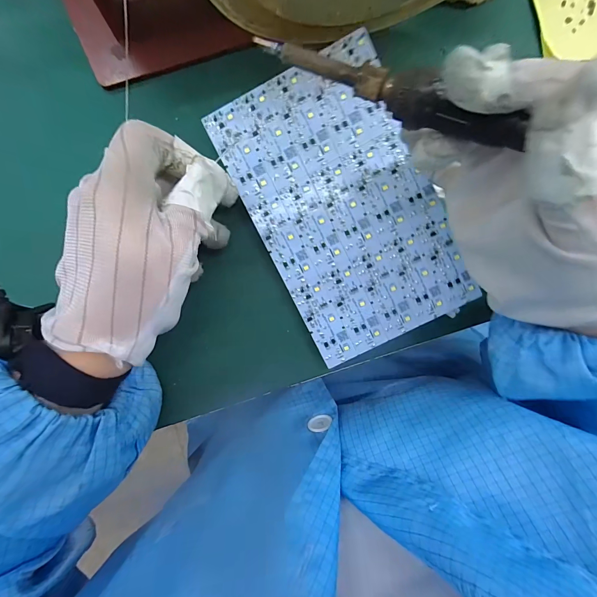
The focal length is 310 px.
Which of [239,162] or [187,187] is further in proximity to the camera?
[239,162]

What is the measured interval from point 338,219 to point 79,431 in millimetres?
190

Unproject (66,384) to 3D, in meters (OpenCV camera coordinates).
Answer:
(-0.110, 0.041, 0.150)

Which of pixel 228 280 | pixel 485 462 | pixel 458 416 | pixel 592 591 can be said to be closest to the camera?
pixel 592 591

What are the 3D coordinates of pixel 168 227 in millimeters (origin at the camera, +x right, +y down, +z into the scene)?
(-62, -34, 150)

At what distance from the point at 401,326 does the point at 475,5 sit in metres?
0.265

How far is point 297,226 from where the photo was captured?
216 mm

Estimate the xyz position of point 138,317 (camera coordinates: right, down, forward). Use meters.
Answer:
(-0.075, 0.009, 0.148)

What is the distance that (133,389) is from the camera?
0.199 meters

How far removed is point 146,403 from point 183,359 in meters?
0.037

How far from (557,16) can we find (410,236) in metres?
0.238

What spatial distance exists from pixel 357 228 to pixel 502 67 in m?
0.117

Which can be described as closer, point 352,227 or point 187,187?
point 187,187

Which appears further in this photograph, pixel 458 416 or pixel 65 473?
pixel 458 416

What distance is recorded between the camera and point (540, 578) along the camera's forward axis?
0.405 feet

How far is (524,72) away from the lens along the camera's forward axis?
0.106 metres

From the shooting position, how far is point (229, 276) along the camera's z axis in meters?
0.231

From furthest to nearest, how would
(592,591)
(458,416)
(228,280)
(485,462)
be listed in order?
(228,280)
(458,416)
(485,462)
(592,591)

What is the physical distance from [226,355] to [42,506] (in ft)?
0.400

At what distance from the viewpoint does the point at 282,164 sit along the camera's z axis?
0.696 feet

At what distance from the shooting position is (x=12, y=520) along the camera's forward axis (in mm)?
140

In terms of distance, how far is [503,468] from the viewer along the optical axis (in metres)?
0.170

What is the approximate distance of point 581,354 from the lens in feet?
0.504
